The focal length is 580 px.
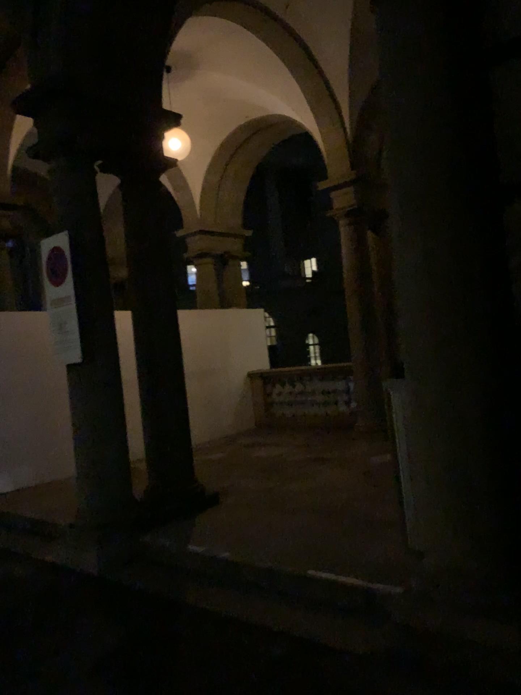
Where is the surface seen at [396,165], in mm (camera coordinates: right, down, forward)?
(631, -803, 2676)

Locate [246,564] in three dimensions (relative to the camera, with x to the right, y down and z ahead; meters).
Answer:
(-0.08, 1.45, 3.74)

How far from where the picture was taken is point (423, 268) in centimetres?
257

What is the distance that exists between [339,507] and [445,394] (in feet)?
7.23

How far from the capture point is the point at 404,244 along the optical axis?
2.62 meters

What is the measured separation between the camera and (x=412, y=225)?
260cm

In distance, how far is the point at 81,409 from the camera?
178 inches

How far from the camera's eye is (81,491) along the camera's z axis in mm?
4488

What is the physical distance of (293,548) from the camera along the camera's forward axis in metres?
3.77

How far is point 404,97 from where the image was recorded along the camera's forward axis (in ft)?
8.56

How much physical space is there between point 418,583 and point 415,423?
2.38ft

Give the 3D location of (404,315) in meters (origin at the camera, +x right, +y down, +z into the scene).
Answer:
(0.66, -0.11, 2.63)

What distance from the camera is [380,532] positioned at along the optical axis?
388cm

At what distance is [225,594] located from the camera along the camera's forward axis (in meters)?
3.55
